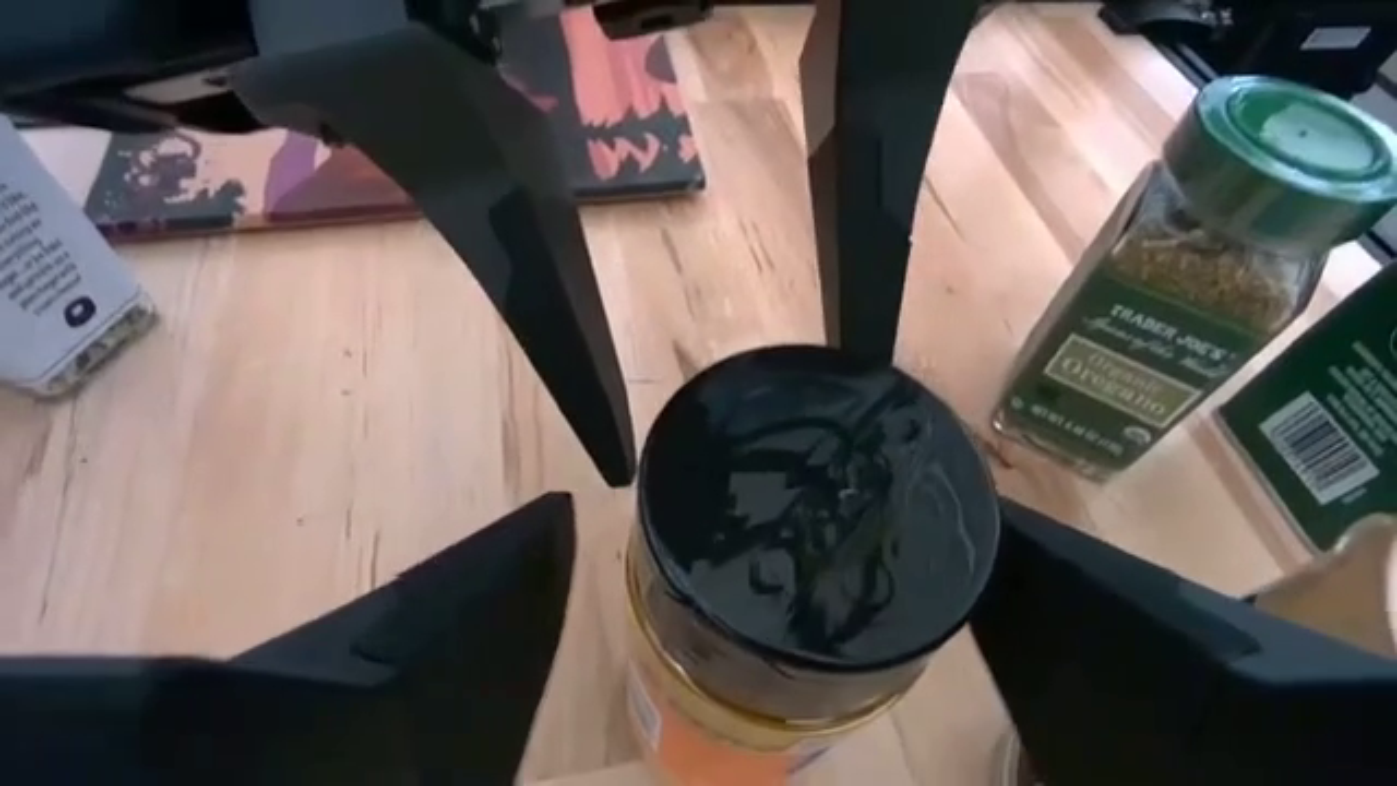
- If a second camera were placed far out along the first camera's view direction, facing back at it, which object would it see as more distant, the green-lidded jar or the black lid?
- the black lid
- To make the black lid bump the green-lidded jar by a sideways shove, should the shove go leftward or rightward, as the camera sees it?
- rightward
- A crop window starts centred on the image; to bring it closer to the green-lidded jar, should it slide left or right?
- right
